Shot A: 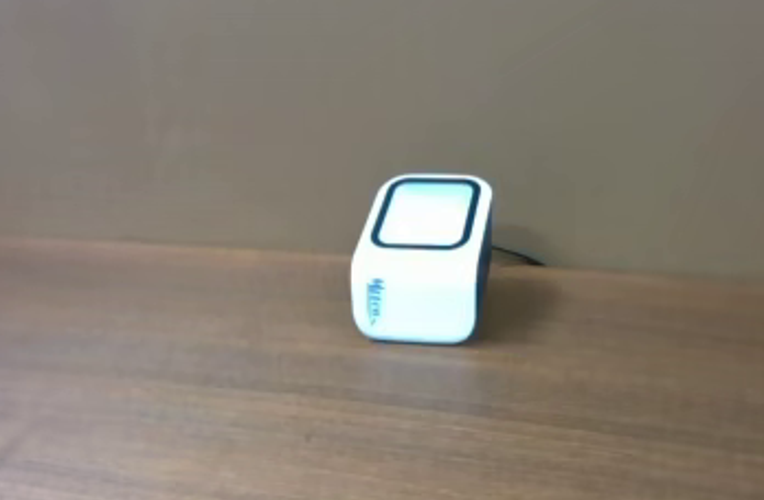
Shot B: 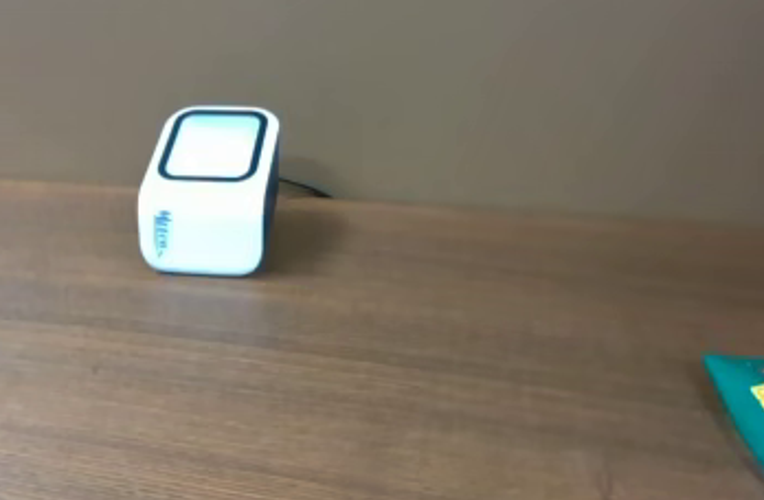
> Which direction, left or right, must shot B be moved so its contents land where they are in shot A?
right
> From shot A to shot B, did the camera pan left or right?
right
